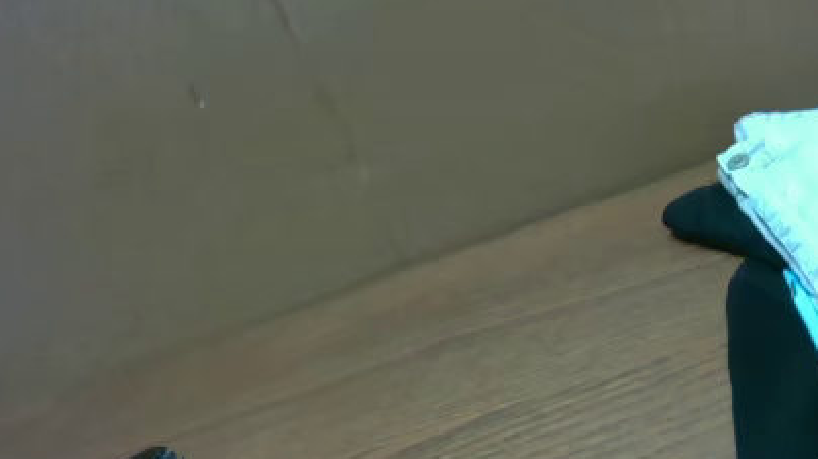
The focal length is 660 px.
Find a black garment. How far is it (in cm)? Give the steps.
Pixel: (704, 219)
Opposite edges: (721, 249), (735, 200)
Size in the image = √((735 - 721)² + (249 - 200)²) = 51 px
True size ≈ 3.8 cm
Depth = focal length × true size / size in the image = 660 × 3.8 / 51 = 49.2 cm
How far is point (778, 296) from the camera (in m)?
0.391
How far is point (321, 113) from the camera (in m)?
0.583
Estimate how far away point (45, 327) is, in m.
0.667
